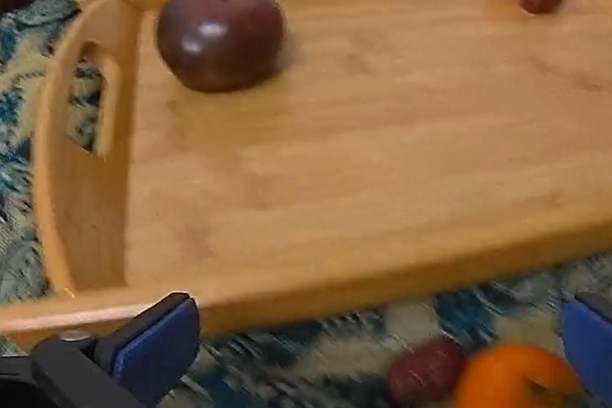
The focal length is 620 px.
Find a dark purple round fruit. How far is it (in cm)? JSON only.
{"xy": [219, 31], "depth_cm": 28.3}
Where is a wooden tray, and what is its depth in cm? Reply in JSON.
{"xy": [436, 136], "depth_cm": 28.3}
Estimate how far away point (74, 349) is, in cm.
8.8
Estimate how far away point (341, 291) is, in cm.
20.2
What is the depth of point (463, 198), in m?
0.25
